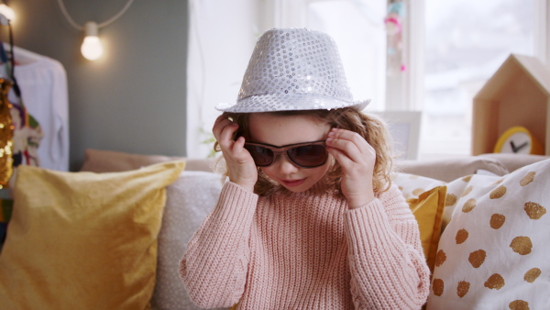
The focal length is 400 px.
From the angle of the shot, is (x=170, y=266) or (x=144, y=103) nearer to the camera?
(x=170, y=266)

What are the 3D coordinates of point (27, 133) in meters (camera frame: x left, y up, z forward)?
(1.24, 0.11, 2.01)

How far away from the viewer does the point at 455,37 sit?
2154mm

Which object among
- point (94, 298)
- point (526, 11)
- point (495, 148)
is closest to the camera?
point (94, 298)

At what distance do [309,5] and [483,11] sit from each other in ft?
3.18

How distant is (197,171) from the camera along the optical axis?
60.9 inches

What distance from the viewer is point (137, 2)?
214cm

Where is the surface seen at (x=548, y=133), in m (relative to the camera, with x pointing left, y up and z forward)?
(-0.91, 0.07, 1.34)

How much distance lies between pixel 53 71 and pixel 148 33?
515 mm

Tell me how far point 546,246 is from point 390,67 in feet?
5.12

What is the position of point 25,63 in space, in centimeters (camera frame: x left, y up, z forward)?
(128, 47, 205)

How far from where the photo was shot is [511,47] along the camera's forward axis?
2.01 m

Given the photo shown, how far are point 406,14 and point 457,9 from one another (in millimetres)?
270

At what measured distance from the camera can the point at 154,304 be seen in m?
1.36

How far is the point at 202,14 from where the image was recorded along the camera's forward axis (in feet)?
7.04

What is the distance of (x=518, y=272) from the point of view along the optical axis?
0.74m

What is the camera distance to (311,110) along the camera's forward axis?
80 centimetres

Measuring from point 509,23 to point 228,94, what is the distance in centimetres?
153

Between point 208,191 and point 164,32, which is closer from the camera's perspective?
point 208,191

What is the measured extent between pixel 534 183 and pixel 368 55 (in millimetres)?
1698

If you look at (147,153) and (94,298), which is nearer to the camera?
(94,298)

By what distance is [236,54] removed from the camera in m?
2.41

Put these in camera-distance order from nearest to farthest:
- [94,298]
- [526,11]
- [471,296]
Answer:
[471,296]
[94,298]
[526,11]
